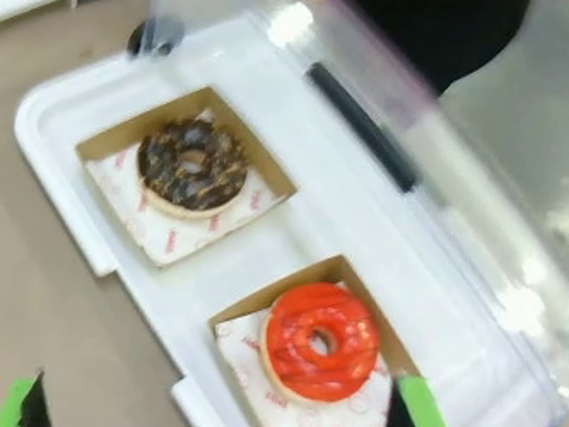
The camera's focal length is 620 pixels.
Input: Between pixel x=308, y=144 and pixel x=82, y=190, what's the distance? Measure in centimetres. Return JSON.
Output: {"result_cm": 21.5}
Input: What's the camera depth reading for pixel x=308, y=144? Measure in centimetres. Return JSON.
Output: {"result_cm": 58.3}
Input: At what distance from the camera does pixel x=369, y=405 appear? Measure in centimetres. Return JSON.
Output: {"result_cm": 46.7}
Input: Pixel x=349, y=115 is how far from the camera? Measure in centimetres. Return JSON.
Output: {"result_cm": 36.1}
Input: What distance is pixel x=392, y=168 from the camera at? Measure in centimetres. Return JSON.
Output: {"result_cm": 35.1}
